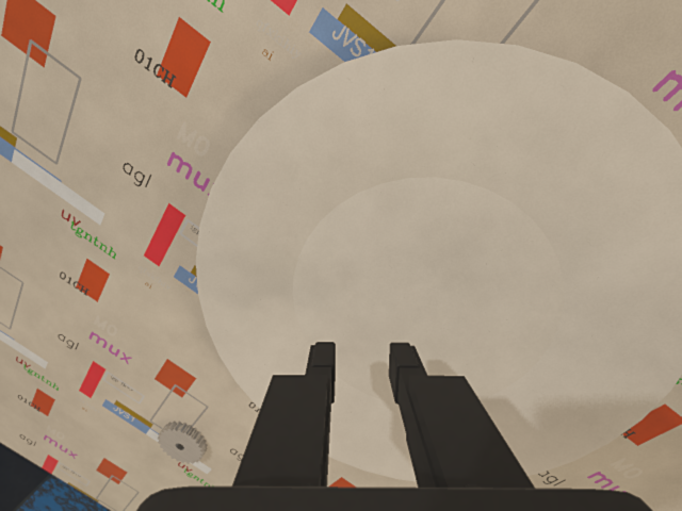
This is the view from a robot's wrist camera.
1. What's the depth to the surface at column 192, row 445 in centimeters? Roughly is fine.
Around 28 cm.
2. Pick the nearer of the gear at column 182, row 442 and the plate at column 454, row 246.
The plate.
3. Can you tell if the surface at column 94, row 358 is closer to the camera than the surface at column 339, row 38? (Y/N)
N.
